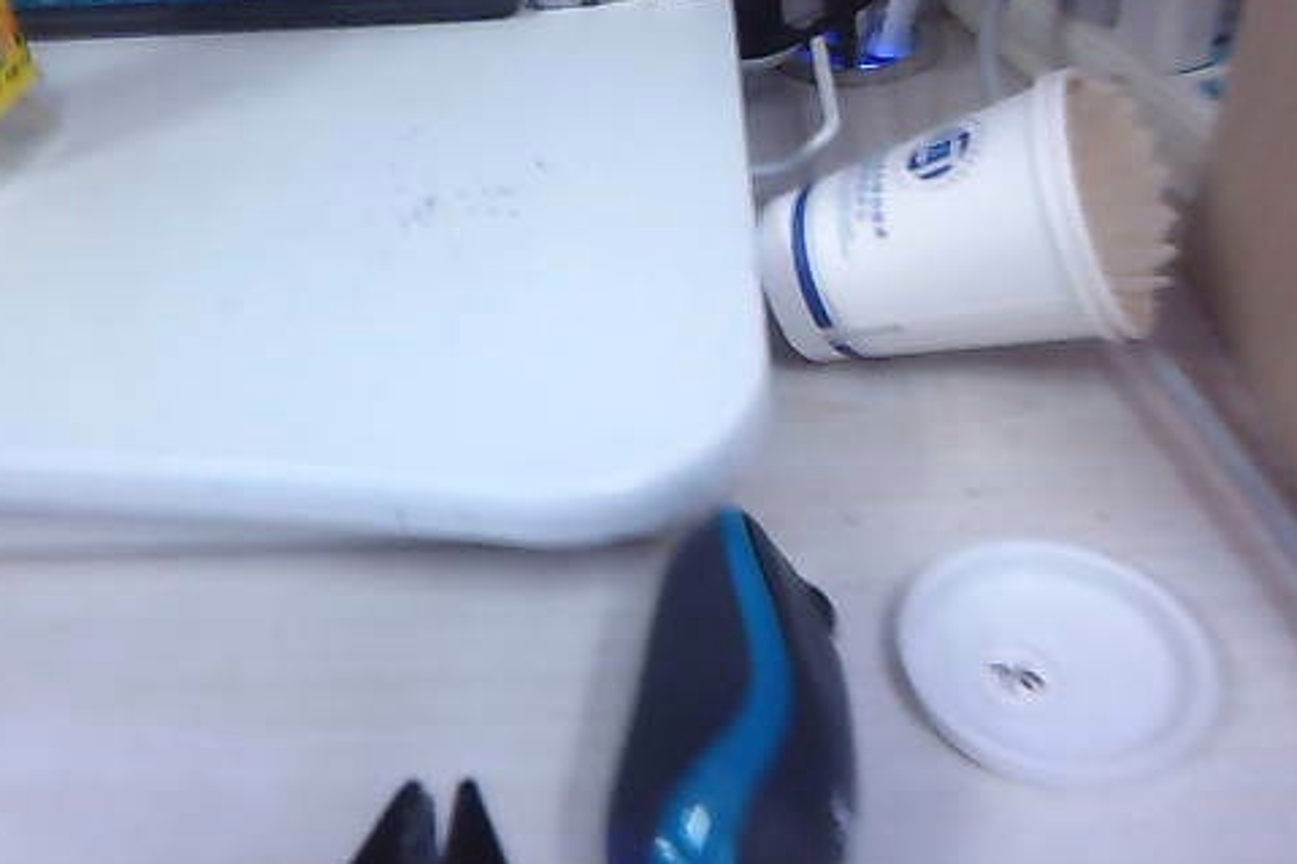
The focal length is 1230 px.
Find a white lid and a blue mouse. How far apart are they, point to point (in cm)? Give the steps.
White lid: at (1054, 664), depth ~ 29.0 cm
Blue mouse: at (729, 813), depth ~ 21.7 cm
Gap across the image ~ 8.6 cm
Depth gap = 29.0 - 21.7 = 7.3 cm
Total distance = sqrt(gap across the image**2 + depth gap**2) = sqrt(8.6**2 + 7.3**2) = 11.3 cm
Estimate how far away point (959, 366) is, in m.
0.38
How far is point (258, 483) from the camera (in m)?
0.29
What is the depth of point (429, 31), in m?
0.47
